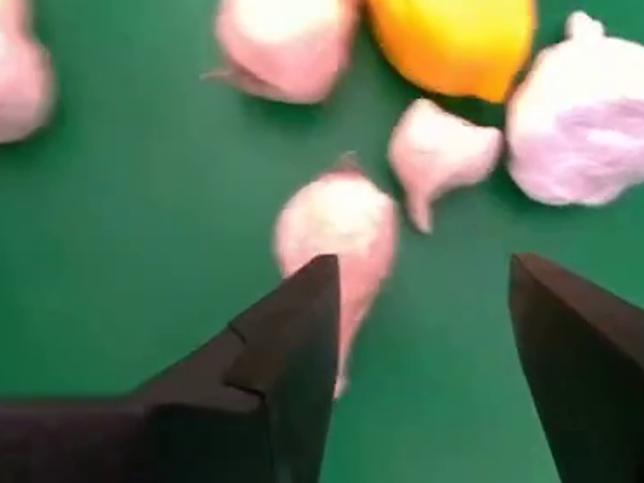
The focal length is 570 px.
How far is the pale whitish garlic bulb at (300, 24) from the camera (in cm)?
17.7
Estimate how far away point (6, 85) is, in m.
0.168
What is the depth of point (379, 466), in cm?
18.0
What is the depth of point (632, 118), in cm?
16.8
